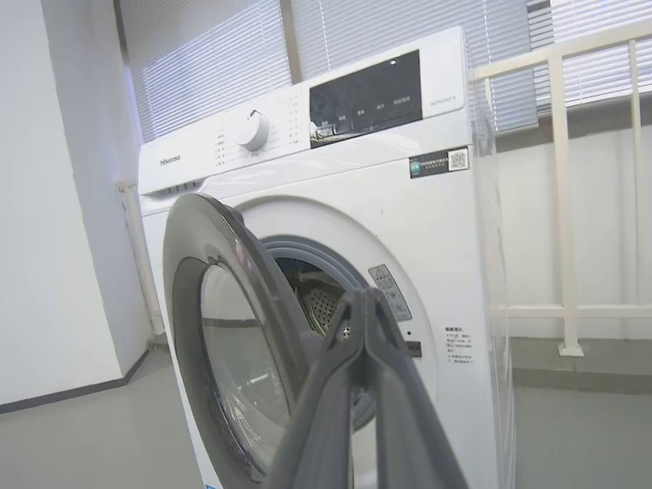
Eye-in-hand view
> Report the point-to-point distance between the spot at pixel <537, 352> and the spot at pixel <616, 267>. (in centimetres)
36.7 cm
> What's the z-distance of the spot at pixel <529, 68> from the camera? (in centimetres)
93.1 cm
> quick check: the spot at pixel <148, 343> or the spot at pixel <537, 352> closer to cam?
the spot at pixel <537, 352>
